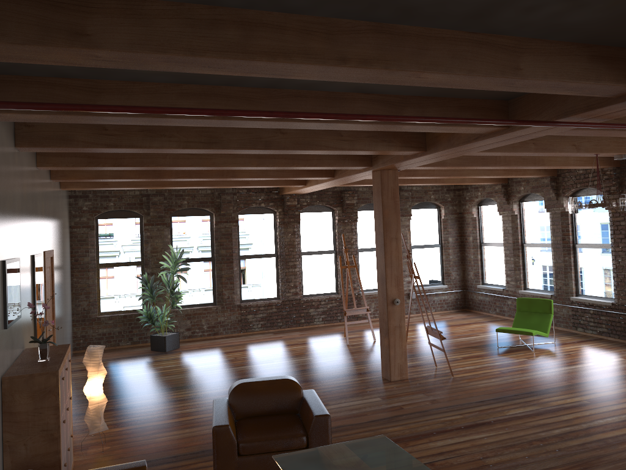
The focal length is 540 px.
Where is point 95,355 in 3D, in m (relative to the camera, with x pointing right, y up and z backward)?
(-2.31, -1.55, -5.75)

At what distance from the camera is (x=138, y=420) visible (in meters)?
6.64

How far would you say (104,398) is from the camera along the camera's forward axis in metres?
5.82

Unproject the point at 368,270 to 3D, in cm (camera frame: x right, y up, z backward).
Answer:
(136, -149, -1331)

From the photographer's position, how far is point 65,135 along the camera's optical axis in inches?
204

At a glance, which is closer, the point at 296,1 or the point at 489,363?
the point at 296,1

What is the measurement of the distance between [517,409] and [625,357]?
3335 millimetres

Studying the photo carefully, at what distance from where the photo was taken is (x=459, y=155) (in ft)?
21.9

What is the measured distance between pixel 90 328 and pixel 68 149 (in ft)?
22.3

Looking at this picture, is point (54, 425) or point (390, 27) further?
point (54, 425)

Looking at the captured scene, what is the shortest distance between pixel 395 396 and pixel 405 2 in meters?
5.62

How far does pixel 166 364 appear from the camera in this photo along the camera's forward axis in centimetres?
952

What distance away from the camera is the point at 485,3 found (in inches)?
113

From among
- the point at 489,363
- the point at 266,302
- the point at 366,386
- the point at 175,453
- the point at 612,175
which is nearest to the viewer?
the point at 175,453

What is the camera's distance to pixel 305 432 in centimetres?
496

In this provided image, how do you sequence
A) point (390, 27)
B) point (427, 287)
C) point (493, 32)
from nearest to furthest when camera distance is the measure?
1. point (390, 27)
2. point (493, 32)
3. point (427, 287)

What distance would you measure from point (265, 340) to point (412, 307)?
164 inches

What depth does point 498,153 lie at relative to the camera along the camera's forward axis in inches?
275

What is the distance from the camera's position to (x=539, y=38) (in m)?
3.46

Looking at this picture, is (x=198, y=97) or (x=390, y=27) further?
(x=198, y=97)

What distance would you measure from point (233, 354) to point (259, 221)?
3.38 meters

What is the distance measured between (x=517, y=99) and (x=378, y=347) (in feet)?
20.6

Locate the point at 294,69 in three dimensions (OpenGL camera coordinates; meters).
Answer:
(-0.10, 0.78, -2.99)
